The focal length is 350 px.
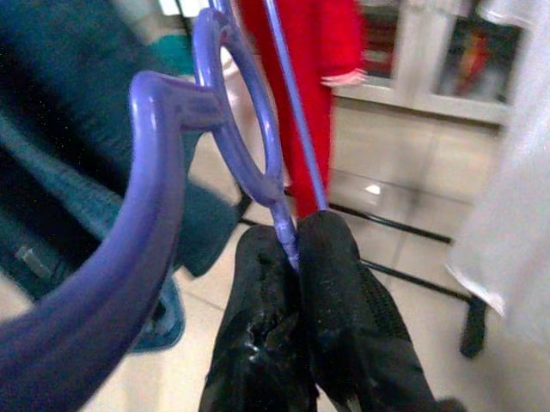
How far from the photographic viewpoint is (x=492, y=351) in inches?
30.37

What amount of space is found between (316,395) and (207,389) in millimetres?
19

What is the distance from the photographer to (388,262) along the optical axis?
914 mm

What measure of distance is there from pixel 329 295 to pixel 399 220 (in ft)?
3.283

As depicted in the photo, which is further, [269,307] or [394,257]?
[394,257]

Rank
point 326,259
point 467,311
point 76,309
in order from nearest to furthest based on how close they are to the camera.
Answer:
1. point 76,309
2. point 326,259
3. point 467,311

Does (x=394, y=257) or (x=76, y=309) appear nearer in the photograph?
(x=76, y=309)

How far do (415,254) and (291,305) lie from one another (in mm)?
946

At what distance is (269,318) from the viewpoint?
62 millimetres

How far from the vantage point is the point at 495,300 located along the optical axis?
2.205 feet

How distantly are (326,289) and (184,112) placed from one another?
41 millimetres

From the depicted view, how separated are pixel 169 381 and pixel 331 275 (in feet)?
2.734

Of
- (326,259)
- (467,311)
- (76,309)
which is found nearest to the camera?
(76,309)

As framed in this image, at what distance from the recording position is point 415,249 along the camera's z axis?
36.92 inches

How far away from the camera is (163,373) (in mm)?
771

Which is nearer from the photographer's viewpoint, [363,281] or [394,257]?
[363,281]

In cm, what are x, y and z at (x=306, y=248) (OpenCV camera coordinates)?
(0.7, 1.0, 7.5)

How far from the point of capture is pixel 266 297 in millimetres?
65

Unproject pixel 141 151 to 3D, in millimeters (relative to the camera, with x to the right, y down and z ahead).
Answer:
(-22, -8, 56)

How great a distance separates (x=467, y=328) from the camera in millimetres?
756

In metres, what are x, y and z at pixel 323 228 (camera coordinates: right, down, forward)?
(0.011, 0.006, 0.078)

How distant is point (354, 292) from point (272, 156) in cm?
4.5

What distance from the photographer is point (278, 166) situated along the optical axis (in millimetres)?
92
